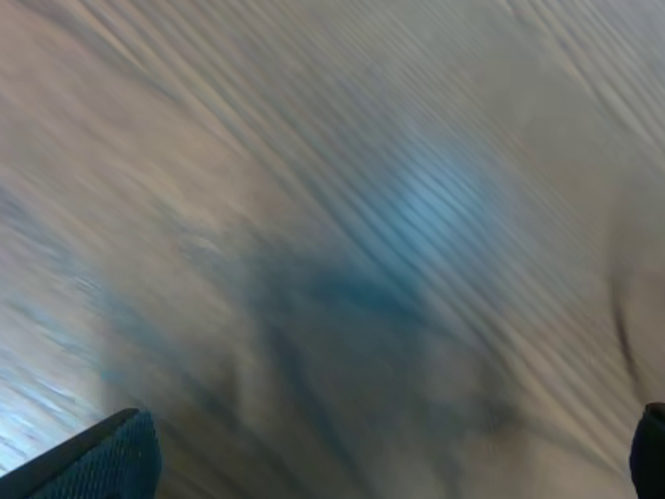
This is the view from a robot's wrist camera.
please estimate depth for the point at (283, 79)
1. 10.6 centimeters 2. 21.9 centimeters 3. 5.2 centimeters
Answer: 2. 21.9 centimeters
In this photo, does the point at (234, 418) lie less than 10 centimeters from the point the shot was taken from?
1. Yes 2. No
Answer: 2. No
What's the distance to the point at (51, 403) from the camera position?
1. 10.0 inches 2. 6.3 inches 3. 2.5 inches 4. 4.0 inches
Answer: 2. 6.3 inches
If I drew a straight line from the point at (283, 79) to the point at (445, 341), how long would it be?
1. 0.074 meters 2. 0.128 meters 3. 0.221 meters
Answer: 2. 0.128 meters
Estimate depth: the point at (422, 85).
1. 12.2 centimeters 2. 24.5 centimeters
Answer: 2. 24.5 centimeters
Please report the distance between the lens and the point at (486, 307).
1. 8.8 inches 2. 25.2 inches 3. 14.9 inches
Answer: 1. 8.8 inches
